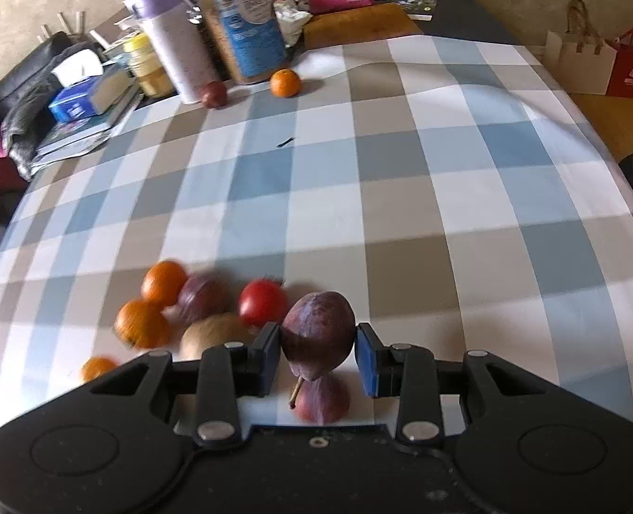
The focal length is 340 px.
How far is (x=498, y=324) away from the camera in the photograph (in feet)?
0.698

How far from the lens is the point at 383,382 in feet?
0.317

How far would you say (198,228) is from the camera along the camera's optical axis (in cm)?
31.8

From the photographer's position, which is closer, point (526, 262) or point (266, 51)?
point (526, 262)

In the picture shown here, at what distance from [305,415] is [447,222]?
178 mm

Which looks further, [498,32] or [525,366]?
[498,32]

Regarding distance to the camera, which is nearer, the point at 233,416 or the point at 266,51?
the point at 233,416

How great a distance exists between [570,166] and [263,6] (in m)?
0.396

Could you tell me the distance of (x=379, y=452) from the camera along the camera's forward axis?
53mm

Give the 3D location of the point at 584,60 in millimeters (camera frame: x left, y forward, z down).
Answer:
(-1334, 1139, -967)

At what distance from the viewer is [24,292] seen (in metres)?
0.342

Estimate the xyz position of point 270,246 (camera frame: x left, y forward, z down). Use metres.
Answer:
(0.038, 0.288, -0.009)

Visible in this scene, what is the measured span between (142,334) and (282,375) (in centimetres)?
10.9

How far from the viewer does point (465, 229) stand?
0.256 metres

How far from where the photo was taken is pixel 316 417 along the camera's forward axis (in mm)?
185

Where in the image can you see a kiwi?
(214, 341)

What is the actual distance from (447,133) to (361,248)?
0.155m

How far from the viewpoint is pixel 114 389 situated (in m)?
0.071

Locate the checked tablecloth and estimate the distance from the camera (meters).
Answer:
(405, 201), 0.282 meters

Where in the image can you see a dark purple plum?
[319, 332]
